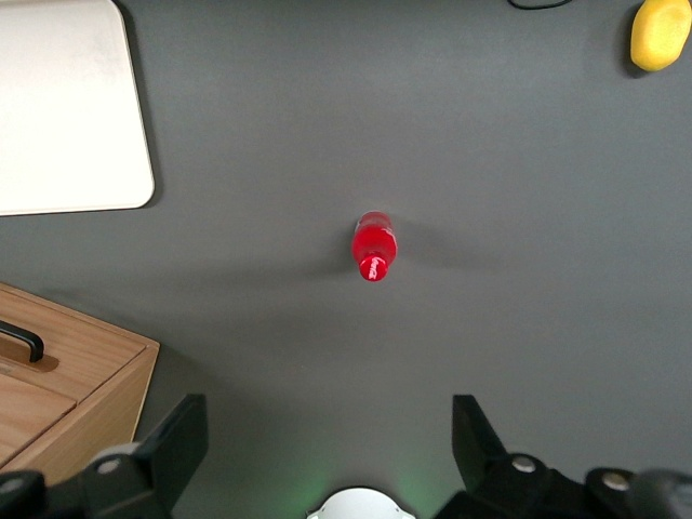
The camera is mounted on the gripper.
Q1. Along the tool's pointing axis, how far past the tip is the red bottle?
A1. 28.1 cm

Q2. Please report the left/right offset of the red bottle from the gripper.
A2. right: 3.1 cm

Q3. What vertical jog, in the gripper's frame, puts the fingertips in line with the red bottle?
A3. up: 3.0 cm

